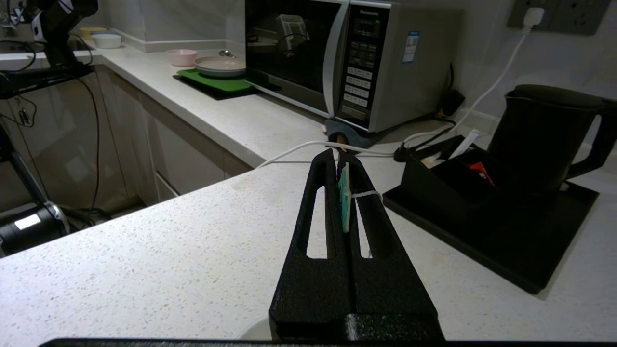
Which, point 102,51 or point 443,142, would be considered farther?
point 102,51

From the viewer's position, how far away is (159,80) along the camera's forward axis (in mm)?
1047

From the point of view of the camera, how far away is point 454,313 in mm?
354

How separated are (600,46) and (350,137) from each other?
1.818 ft

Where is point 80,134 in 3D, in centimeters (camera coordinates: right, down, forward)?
(-102.0, -19.9, 139.4)

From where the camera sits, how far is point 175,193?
3.973 ft

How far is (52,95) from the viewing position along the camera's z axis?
1261 millimetres

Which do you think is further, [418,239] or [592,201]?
[592,201]

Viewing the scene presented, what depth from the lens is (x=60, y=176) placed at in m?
1.414

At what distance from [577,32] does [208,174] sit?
3.125 ft

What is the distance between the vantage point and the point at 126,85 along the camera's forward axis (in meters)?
1.238

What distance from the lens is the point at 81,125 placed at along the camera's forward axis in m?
1.381

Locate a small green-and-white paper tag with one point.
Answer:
[344, 202]

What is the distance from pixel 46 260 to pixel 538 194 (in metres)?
0.716

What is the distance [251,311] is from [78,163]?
4.948ft

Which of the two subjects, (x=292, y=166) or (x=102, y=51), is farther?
(x=102, y=51)

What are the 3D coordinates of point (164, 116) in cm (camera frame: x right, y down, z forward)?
(-47.6, -20.6, 103.6)

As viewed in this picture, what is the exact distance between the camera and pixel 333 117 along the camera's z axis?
0.751 m
